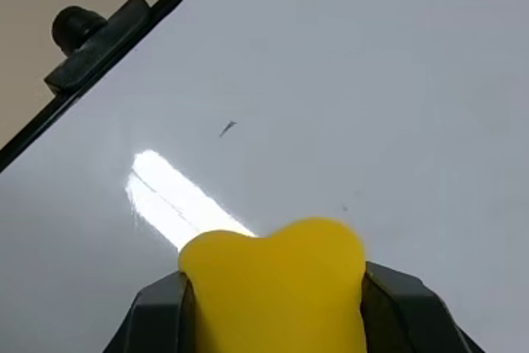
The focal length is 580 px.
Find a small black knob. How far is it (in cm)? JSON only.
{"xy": [73, 25], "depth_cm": 14.2}
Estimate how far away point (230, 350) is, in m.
0.092
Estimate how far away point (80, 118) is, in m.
0.138
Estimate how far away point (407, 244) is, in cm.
11.6
